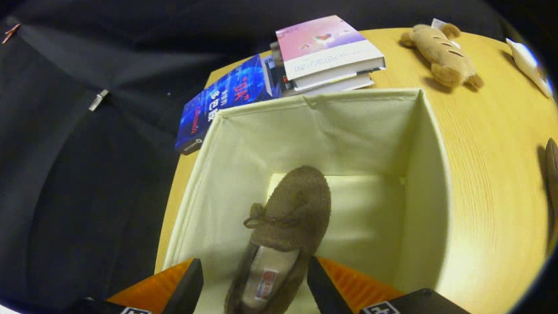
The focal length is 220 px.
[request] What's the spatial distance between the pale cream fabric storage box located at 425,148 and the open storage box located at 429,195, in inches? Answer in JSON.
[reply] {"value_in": 1.6}
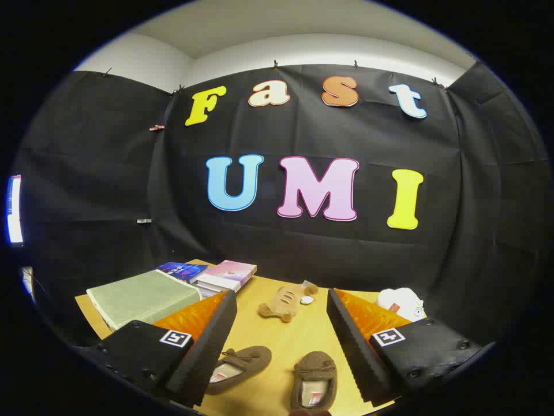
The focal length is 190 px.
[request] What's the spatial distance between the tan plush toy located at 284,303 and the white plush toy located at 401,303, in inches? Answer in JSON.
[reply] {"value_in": 14.0}
